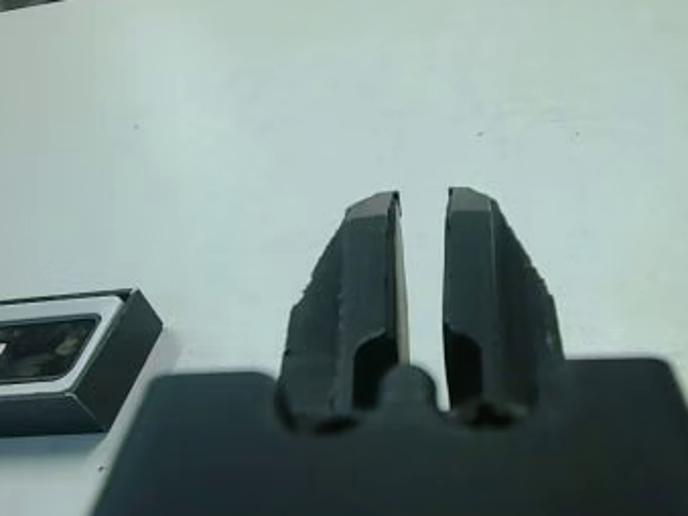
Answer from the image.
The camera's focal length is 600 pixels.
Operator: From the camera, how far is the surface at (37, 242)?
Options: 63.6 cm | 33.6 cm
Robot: 33.6 cm
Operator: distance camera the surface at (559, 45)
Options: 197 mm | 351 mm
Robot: 351 mm
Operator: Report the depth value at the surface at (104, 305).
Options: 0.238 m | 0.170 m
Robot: 0.238 m
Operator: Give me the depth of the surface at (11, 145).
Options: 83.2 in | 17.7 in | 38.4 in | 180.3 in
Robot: 17.7 in
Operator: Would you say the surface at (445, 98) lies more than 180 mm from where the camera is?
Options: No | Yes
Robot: Yes
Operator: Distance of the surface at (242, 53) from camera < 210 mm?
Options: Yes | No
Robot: No
